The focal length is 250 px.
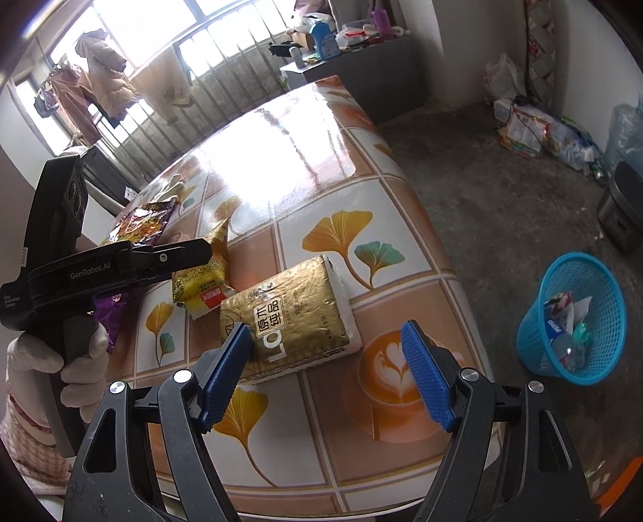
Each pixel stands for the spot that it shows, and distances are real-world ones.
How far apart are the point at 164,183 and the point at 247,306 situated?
442 millimetres

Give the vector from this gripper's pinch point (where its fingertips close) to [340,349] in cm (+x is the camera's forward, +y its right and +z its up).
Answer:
(-1.8, 0.4, -0.4)

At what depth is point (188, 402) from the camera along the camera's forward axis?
0.212 ft

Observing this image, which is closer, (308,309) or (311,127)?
(308,309)

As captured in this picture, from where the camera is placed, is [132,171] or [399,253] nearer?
[399,253]

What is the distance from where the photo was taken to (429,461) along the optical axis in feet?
0.286

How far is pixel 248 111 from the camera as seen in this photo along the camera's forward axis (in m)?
1.929

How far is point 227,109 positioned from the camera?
72.50 inches

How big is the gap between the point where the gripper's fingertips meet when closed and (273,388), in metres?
0.054

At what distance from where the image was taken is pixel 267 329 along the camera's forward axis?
4.82 inches

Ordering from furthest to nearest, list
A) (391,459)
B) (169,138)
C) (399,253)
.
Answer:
1. (169,138)
2. (399,253)
3. (391,459)

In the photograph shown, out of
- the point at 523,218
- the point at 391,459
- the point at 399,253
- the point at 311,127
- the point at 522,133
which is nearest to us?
the point at 391,459

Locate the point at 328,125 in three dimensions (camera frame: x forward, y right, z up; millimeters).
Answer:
(266, 1, 167)

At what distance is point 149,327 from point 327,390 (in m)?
0.208

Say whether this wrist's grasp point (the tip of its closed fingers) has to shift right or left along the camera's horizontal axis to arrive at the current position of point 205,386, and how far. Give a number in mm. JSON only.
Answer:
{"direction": "left", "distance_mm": 45}

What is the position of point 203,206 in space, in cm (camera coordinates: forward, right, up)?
(27.7, -15.6, 7.3)

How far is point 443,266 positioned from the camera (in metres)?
0.149

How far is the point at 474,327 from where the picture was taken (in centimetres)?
12.8

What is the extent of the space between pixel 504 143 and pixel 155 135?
2698mm

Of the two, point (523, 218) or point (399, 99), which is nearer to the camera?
point (523, 218)

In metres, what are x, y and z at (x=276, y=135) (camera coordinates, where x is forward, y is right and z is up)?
(0.303, -0.072, 0.178)

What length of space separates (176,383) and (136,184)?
2.431m

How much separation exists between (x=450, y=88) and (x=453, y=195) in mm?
667

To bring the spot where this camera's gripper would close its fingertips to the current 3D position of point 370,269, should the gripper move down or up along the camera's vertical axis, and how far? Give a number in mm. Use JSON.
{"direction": "up", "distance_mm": 33}

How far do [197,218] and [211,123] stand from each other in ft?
7.456

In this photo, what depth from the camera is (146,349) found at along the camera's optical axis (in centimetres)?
19.5

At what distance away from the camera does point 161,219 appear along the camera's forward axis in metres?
0.272
